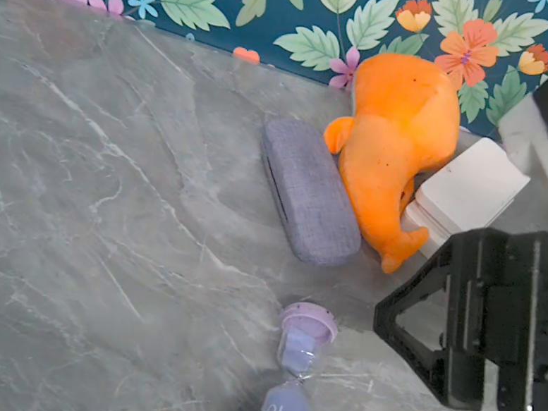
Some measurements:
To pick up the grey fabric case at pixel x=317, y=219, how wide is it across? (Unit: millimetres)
about 62 millimetres
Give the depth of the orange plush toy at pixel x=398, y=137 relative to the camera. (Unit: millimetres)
about 442 millimetres
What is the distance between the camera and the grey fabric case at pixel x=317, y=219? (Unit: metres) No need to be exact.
about 0.40 metres
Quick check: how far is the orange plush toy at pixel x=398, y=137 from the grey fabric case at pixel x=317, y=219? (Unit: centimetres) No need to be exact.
about 11 centimetres
